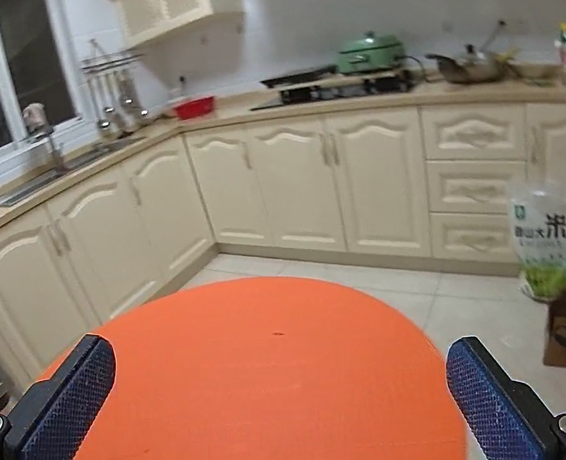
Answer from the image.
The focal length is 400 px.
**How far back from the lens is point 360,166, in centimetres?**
152

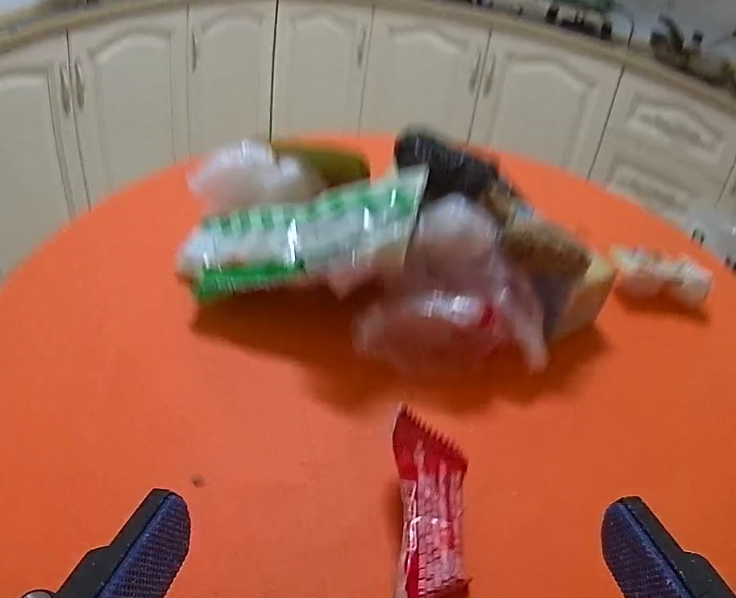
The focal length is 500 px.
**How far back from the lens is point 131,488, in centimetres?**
18

